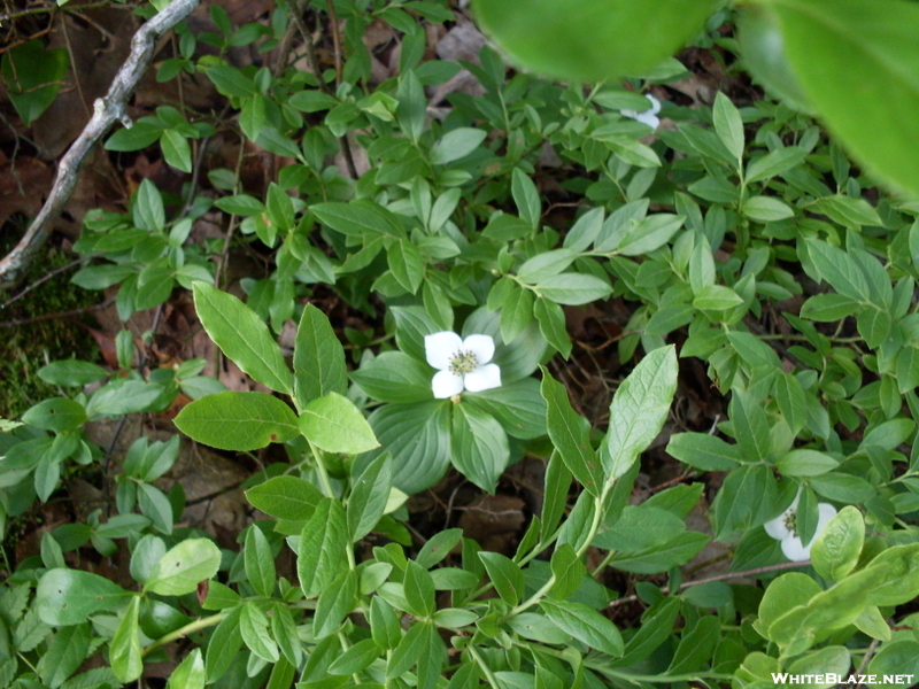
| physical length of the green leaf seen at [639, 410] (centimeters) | 4 |
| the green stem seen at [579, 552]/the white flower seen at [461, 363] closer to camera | green stem |
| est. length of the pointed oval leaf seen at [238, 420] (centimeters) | 4 |
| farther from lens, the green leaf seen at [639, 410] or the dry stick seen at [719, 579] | dry stick |
